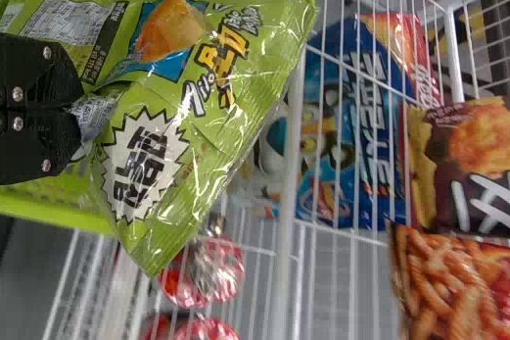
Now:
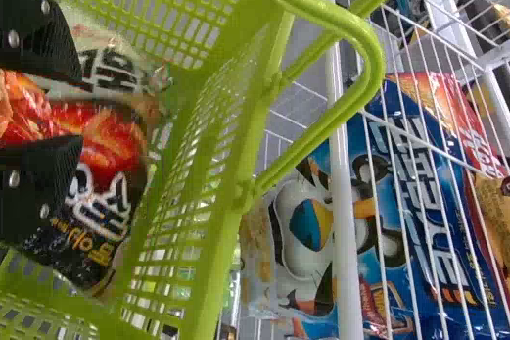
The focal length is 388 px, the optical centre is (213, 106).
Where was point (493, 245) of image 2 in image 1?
[410, 157]
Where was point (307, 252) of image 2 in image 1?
[277, 157]
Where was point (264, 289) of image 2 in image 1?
[244, 184]
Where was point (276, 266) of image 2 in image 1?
[254, 167]
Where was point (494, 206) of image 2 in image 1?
[416, 129]
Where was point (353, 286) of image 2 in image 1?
[293, 182]
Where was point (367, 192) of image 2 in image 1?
[328, 113]
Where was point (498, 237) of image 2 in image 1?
[415, 152]
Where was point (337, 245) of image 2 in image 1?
[286, 155]
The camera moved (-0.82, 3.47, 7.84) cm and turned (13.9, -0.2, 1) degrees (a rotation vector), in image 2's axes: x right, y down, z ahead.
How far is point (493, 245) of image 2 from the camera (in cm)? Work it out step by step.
Same point in image 1: (410, 157)
Lens distortion: small
Corrected for the turn = (410, 157) rotated by (-13.9, 0.2, -1) degrees = (426, 254)
Disparity in x = 426 - 493 = -67 px
Pixels from centre = 426 - 213 = 213 px
Depth = (focal length * move right - pixels from centre * move ahead) / disparity = (388 * (-0.82) - 213 * 7.84) / (-67) = (-318.16 - 1669.92) / (-67) = -1988.08 / (-67) = 29.7 cm
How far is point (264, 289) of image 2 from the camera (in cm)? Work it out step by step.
Same point in image 1: (244, 184)
Lens distortion: small
Corrected for the turn = (244, 184) rotated by (-13.9, 0.2, -1) degrees = (250, 289)
Disparity in x = 250 - 264 = -14 px
Pixels from centre = 250 - 213 = 37 px
Depth = (focal length * move right - pixels from centre * move ahead) / disparity = (388 * (-0.82) - 37 * 7.84) / (-14) = (-318.16 - 290.08) / (-14) = -608.24 / (-14) = 43.4 cm
